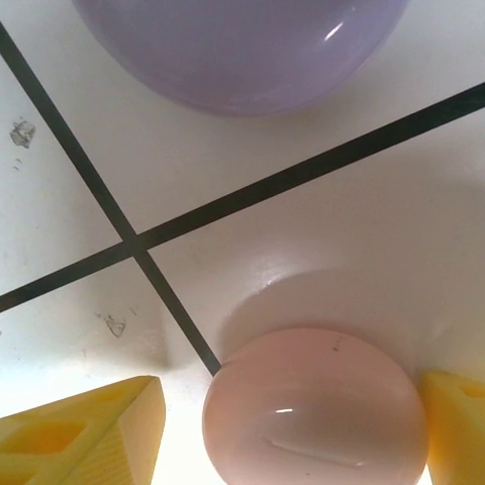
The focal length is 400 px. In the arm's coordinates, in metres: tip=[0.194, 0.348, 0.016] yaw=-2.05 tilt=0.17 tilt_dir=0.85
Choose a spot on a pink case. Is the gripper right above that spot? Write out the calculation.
Pink case: pixel (315, 410)
Spot straight below the gripper: (289, 394)
Gap right in the picture ≈ 0.007 m
Gap up in the picture ≈ 0.010 m, ignoring height (the point only appears below the landing spot because of the viewpoint)
Picture right, in the arm's axes = (cos(yaw), sin(yaw)) = (cos(-2.05), sin(-2.05)) = (-0.461, -0.887)
Picture up, in the arm's axes = (-sin(yaw), cos(yaw)) = (0.887, -0.461)
Move = gap right × picture right + gap up × picture up = 0.007 × (-0.461, -0.887) + 0.010 × (0.887, -0.461) = (0.006, -0.011) m
Goal = tip + move = (0.194, 0.348) + (0.006, -0.011) = (0.200, 0.337) m
Length of the move = √(0.006² + (-0.011)²) = 0.013 m
Lined up (within 0.02 m)? 0.013 < 0.02, so yes
